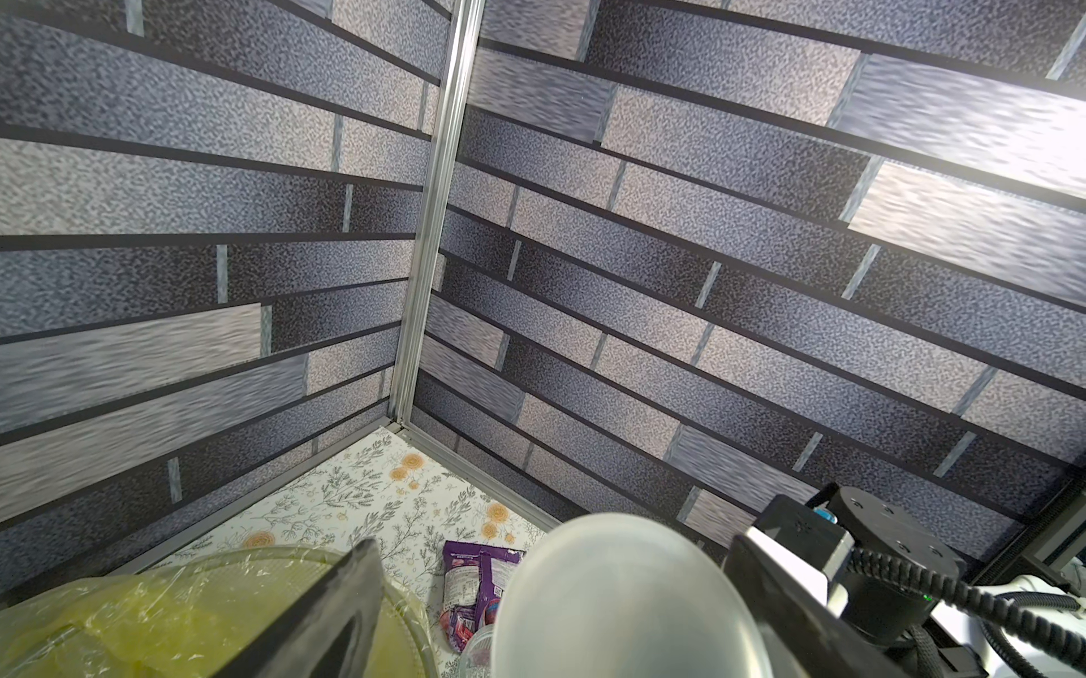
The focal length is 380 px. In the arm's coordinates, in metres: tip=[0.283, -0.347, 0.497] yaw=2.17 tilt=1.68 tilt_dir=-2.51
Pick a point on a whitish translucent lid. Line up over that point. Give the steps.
Whitish translucent lid: at (616, 586)
Spot straight below the gripper: (549, 552)
Offset right in the picture ≈ 0.014 m
Offset up in the picture ≈ -0.012 m
Picture right, in the arm's axes = (cos(yaw), sin(yaw)) = (cos(2.17), sin(2.17)) = (-0.564, 0.826)
Picture up, in the arm's axes = (-sin(yaw), cos(yaw)) = (-0.826, -0.564)
Move = offset right * picture right + offset up * picture up = 0.014 * (-0.564, 0.826) + (-0.012) * (-0.826, -0.564) = (0.002, 0.018) m
New position = tip + move = (0.283, -0.347) + (0.002, 0.018) = (0.285, -0.329) m
Distance to move = sqrt(0.002^2 + 0.018^2) = 0.018 m
Already lined up (within 0.02 m)? 0.018 < 0.02, so yes
